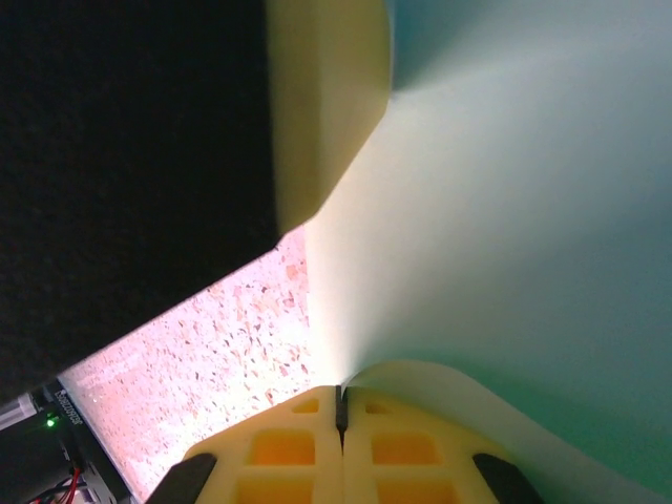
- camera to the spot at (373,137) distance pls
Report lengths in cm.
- 7.6 cm.
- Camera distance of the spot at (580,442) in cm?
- 6.7 cm.
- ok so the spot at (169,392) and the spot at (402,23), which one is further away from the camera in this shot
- The spot at (169,392).
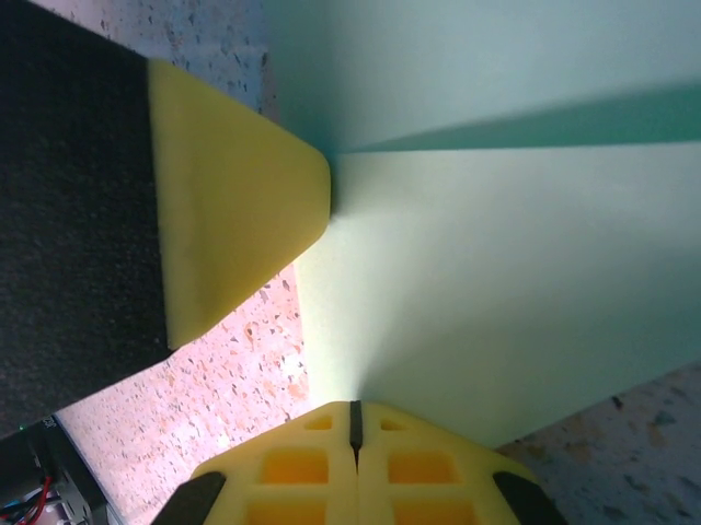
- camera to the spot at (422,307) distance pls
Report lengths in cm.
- 7.7 cm.
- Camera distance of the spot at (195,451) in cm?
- 16.4 cm.
